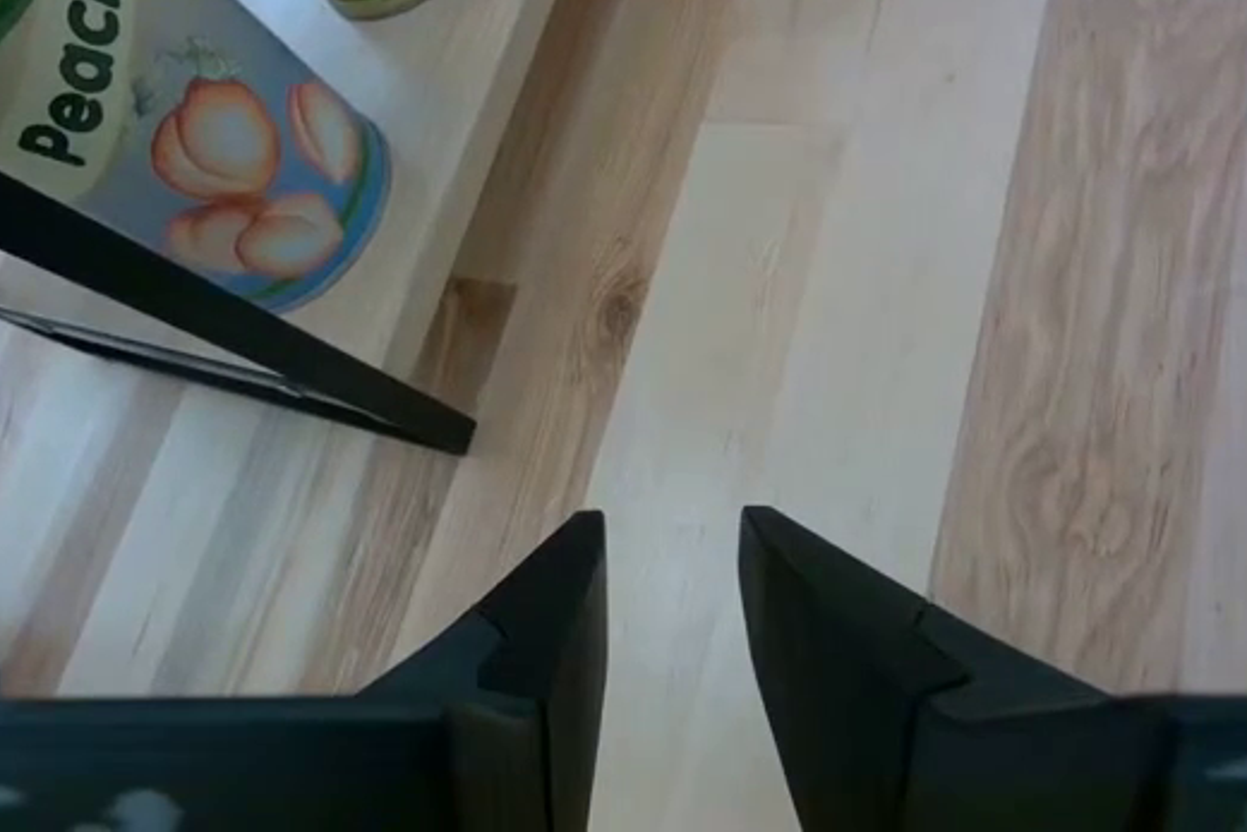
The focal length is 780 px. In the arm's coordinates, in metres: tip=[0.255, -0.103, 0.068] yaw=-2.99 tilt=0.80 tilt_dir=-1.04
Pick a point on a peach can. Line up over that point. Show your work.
Peach can: at (104, 77)
Going straight down, the gripper lands at: (773, 613)
Error right in the image ~ -0.099 m
Error up in the image ~ 0.090 m
Image right, in the arm's axes = (cos(yaw), sin(yaw)) = (cos(-2.99), sin(-2.99)) = (-0.989, -0.151)
Image up, in the arm's axes = (-sin(yaw), cos(yaw)) = (0.151, -0.989)
Move = error right * image right + error up * image up = -0.099 * (-0.989, -0.151) + 0.090 * (0.151, -0.989) = (0.112, -0.074) m
Target = tip + move = (0.255, -0.103) + (0.112, -0.074) = (0.367, -0.177) m
Length of the move = sqrt(0.112**2 + (-0.074)**2) = 0.134 m
Lined up before moving (within 0.02 m)? 0.134 >= 0.02, so no
